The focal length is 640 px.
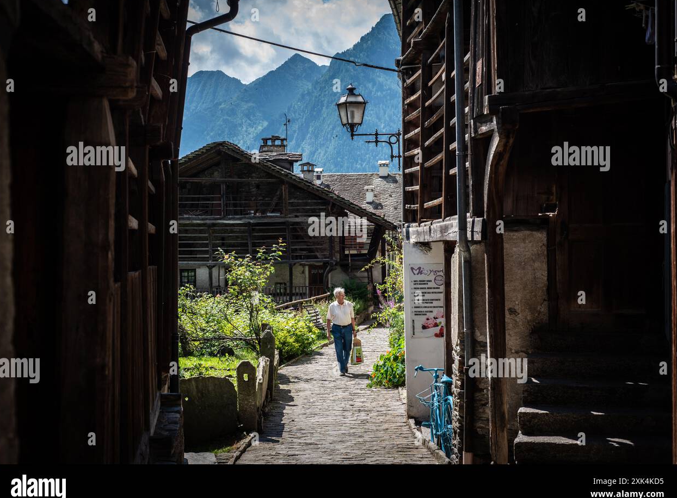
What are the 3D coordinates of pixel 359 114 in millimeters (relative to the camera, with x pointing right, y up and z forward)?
(419, 2613, 12422)

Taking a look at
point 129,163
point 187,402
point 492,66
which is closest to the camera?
point 129,163

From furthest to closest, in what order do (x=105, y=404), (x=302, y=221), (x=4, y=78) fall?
(x=302, y=221)
(x=105, y=404)
(x=4, y=78)

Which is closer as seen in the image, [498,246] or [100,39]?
[100,39]

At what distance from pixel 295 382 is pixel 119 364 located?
902cm

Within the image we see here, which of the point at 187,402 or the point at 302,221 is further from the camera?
the point at 302,221

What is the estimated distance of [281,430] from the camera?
30.4 feet

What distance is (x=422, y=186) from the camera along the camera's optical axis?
370 inches

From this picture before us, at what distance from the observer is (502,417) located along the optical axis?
19.8ft

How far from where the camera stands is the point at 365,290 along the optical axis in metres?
26.2

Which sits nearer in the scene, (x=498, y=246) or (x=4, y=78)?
(x=4, y=78)

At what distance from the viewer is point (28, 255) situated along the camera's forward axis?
292 centimetres

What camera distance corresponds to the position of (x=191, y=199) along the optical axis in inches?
1105

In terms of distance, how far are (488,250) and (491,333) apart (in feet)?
2.63

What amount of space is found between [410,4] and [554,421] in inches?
299

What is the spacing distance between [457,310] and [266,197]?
70.3ft

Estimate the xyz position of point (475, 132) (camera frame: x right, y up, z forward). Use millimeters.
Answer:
(1383, 1169, 6415)

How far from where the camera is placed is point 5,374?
1837 millimetres

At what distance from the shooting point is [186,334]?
14460 mm

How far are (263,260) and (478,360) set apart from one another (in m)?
19.8

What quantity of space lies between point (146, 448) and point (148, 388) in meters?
0.59

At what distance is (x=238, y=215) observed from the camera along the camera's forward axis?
89.8 feet
